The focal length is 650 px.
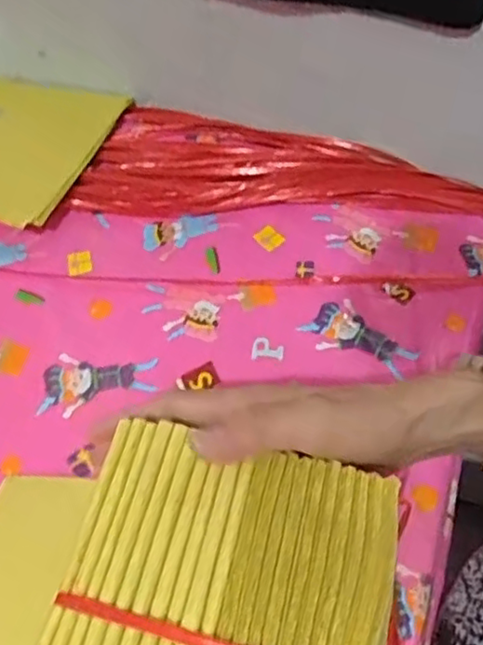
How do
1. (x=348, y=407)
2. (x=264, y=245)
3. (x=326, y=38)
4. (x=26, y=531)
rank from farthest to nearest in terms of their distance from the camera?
(x=264, y=245) > (x=326, y=38) > (x=26, y=531) > (x=348, y=407)

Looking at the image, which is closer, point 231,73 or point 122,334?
point 122,334

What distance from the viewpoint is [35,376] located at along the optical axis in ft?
1.502

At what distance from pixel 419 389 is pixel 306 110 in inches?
11.66

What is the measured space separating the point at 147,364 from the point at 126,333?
0.032m

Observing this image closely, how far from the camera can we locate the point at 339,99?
502 mm

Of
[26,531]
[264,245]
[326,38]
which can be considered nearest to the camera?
[26,531]

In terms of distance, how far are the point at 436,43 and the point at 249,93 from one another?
16.2cm

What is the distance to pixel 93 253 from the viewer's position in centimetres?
51.2

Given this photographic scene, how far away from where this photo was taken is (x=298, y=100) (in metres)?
0.518

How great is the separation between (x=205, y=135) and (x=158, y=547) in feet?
1.248

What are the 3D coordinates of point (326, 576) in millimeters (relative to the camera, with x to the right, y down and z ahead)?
(34, 101, 262)

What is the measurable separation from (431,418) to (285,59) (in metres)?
0.309

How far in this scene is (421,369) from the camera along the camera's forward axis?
43.7 centimetres

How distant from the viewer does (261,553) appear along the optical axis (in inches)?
10.54

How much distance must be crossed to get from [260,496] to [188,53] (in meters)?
0.382

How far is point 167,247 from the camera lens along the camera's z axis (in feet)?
1.675

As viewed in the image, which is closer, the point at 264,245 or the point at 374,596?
the point at 374,596

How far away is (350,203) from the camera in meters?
0.503

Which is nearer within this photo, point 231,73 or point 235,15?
point 235,15

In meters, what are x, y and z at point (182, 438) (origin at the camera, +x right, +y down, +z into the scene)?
(-0.026, 0.052, 0.298)

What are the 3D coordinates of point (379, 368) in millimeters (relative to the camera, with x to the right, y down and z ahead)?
(93, 31, 433)

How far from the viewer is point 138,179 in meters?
0.522
